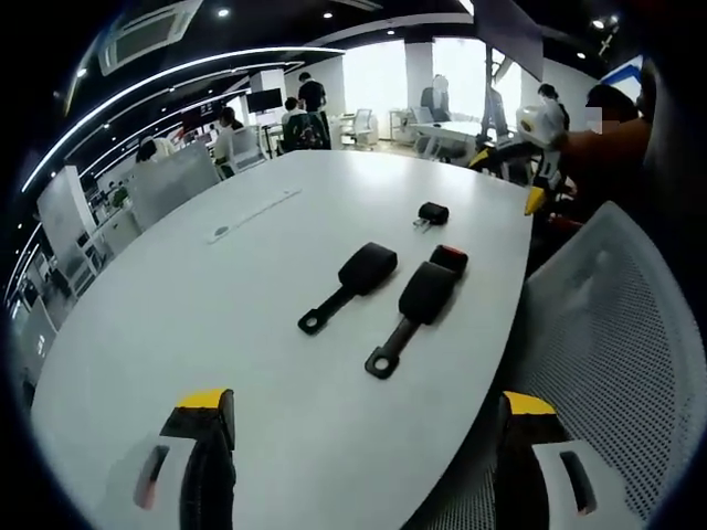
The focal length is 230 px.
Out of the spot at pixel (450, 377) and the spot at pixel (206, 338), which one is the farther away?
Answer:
The spot at pixel (206, 338)
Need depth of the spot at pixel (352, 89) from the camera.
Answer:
Approximately 3513 millimetres
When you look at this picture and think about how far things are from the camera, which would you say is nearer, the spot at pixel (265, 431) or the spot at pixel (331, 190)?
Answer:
The spot at pixel (265, 431)
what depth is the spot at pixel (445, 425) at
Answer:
Approximately 180 millimetres
